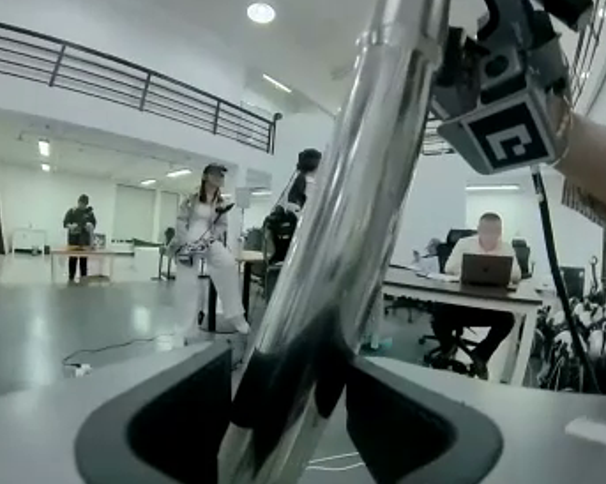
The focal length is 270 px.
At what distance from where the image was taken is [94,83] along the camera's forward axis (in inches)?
117.47

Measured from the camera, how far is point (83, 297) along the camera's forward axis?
2.789 m

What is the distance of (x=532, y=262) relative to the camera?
4.765 m

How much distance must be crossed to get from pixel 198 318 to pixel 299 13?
19.195 feet

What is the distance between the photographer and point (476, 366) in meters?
1.775

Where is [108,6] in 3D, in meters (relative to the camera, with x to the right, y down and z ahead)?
(-3.327, -4.015, 2.837)

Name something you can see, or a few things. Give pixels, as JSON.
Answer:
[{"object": "chrome wand", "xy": [352, 179]}]

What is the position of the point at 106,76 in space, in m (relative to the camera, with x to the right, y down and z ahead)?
(-3.125, -2.596, 3.119)

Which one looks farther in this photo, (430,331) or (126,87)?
(126,87)

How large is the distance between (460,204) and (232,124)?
4.555m

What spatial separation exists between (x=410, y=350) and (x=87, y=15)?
6.488m

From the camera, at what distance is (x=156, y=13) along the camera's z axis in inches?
139.30

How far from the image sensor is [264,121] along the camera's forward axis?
19.162ft

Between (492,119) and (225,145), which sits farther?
(225,145)

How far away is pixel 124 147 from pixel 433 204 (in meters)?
5.326

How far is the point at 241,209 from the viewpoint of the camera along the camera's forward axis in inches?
195.94

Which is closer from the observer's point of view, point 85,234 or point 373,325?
point 373,325

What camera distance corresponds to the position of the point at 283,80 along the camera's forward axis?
6.337 meters
